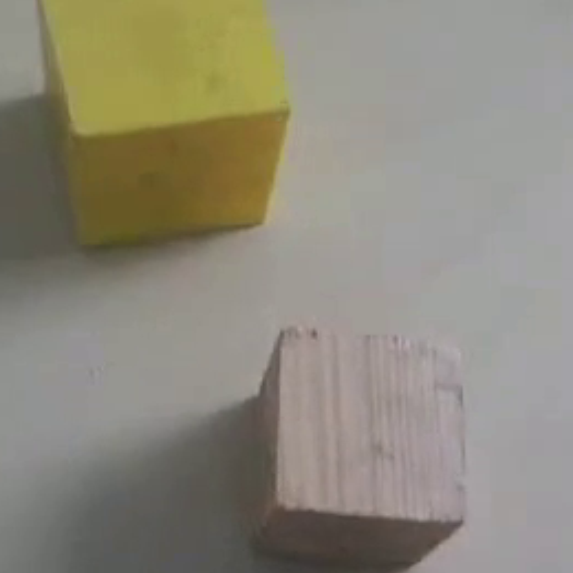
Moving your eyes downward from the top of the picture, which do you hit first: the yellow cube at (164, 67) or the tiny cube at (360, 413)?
The yellow cube
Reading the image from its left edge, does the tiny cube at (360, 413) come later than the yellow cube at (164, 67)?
Yes
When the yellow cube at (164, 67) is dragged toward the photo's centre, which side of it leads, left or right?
Right
